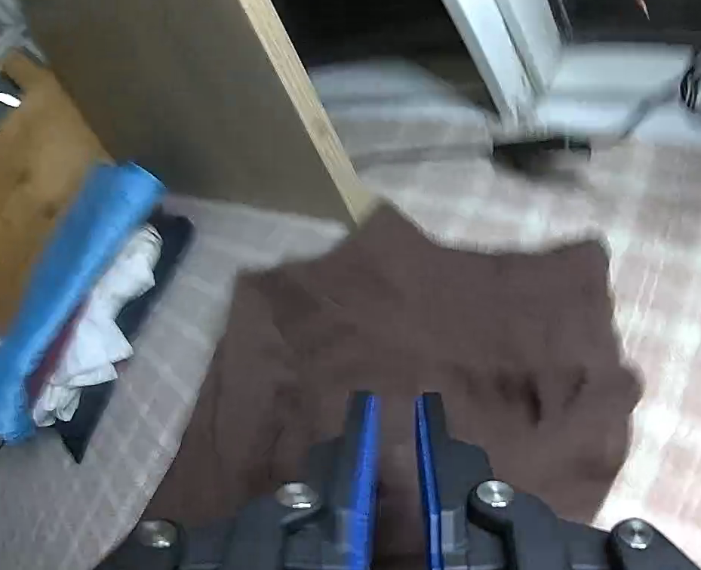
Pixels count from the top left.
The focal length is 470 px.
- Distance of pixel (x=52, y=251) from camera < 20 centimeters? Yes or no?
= no
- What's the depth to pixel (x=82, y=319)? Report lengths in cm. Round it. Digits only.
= 38
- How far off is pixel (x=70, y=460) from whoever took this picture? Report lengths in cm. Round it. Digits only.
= 35
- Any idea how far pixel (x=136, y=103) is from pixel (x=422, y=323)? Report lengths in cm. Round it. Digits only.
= 35
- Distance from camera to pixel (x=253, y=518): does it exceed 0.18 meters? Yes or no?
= no
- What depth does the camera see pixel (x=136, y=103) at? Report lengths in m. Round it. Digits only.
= 0.40
